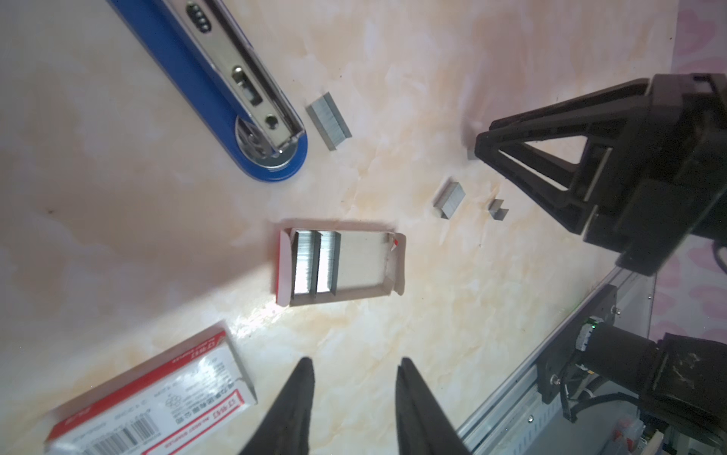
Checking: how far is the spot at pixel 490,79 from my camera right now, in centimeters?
19.7
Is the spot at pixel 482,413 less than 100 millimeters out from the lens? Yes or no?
No
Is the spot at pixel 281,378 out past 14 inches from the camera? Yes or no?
No
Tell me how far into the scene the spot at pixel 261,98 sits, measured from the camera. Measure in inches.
3.9
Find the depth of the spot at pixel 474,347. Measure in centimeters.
24.5
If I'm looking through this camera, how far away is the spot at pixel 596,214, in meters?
0.137
